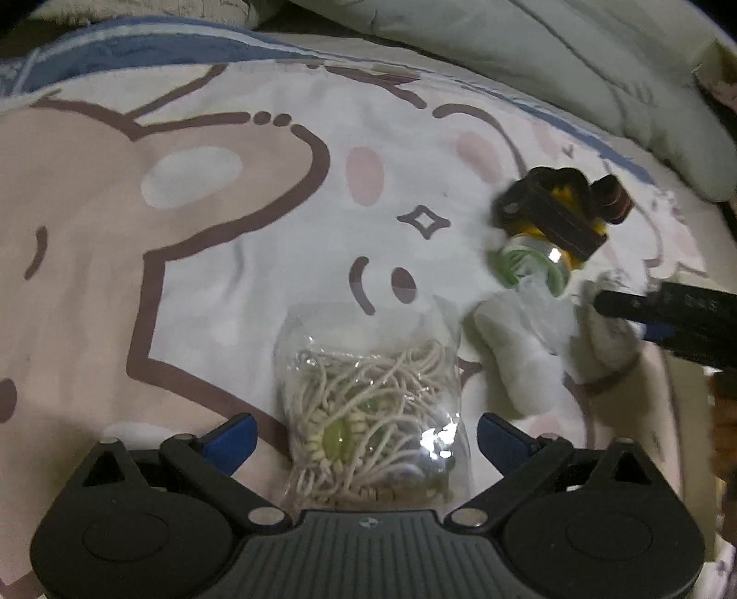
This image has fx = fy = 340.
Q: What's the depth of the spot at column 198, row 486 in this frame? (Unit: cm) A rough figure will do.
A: The spot at column 198, row 486 sits about 7 centimetres away.
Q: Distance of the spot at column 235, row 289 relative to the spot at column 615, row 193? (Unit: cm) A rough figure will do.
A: That's roughly 23 centimetres.
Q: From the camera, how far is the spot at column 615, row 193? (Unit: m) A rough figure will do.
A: Close to 0.16 metres.
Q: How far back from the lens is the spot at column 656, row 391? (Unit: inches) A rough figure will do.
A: The spot at column 656, row 391 sits about 9 inches away.
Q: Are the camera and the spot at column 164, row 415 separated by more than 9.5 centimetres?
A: Yes
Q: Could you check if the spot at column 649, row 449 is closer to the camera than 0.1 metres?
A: No
